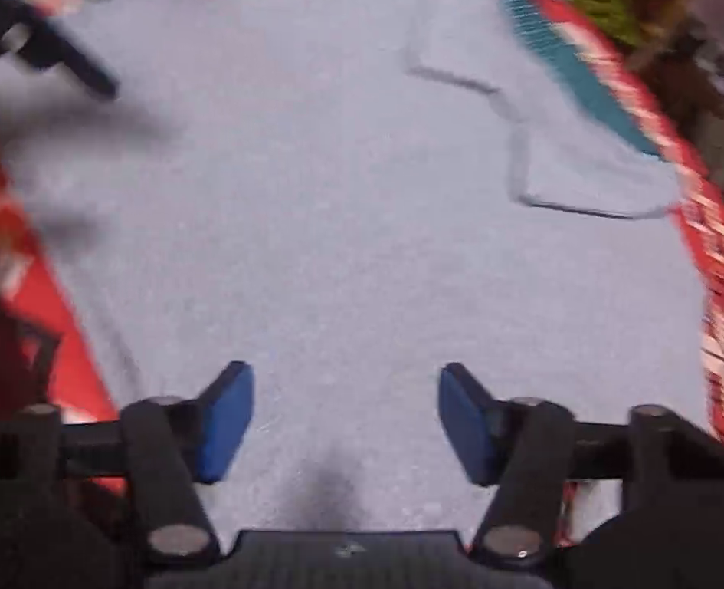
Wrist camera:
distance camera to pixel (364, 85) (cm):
36.3
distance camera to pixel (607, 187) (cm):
40.0
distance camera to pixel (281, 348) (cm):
27.7
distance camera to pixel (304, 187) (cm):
31.7
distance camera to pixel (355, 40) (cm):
37.7
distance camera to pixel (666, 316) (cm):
38.0
